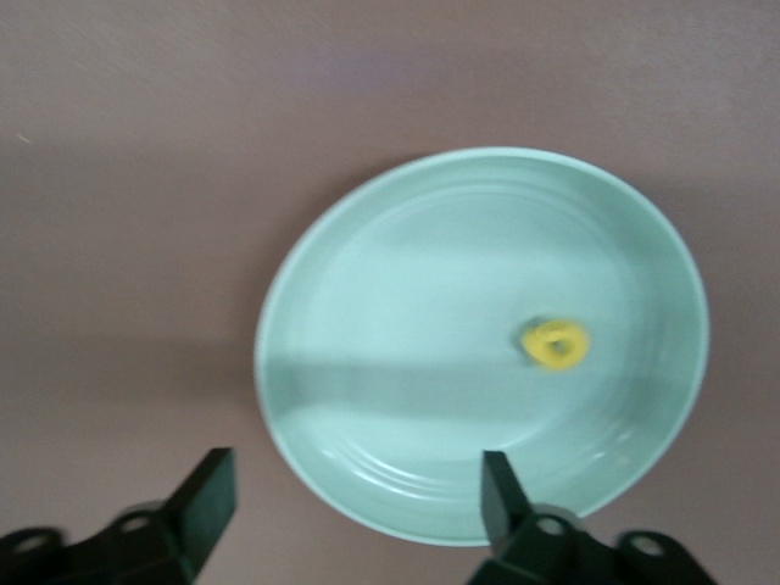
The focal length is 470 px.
| fingertip move to the green plate near (404, 305) | right 2 centimeters; up 5 centimeters; forward 6 centimeters |
